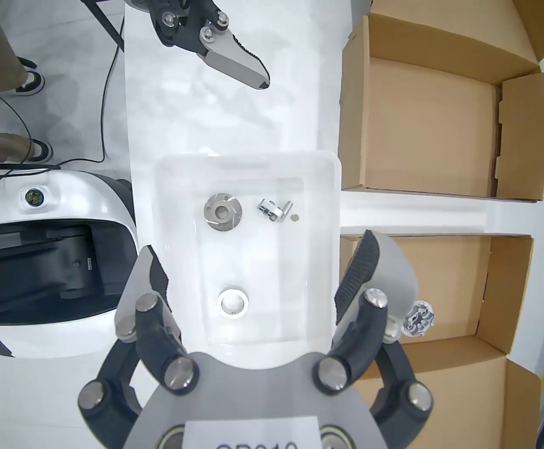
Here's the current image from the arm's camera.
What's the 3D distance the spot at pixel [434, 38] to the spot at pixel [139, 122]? Approximately 42.4 centimeters
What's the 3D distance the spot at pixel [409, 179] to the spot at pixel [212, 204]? Approximately 30.9 centimeters
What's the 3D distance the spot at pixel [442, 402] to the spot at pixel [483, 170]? Approximately 38.7 centimeters
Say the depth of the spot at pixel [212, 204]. Approximately 29.2 centimeters
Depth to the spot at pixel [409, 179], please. Approximately 32.2 centimeters
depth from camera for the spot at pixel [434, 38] Approximately 24.5 centimeters
